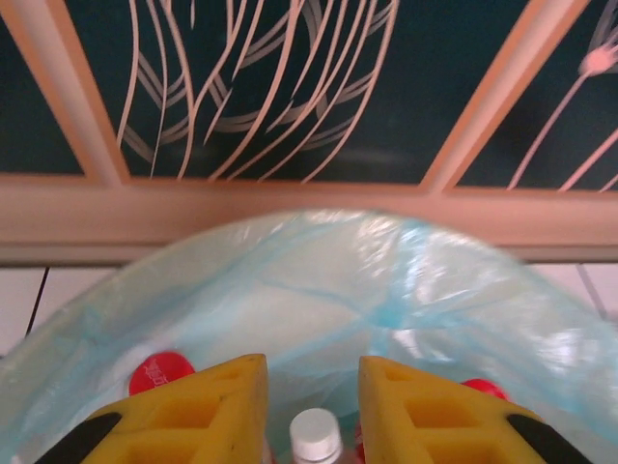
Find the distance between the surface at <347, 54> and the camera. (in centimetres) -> ~28.6 cm
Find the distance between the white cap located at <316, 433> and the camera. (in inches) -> ~9.0 in
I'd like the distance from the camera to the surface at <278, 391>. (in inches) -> ~9.3 in
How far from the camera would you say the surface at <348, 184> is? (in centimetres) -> ~41.8 cm
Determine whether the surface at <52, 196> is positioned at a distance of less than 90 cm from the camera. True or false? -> true
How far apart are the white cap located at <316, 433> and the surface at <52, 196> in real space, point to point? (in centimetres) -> ~35.9 cm
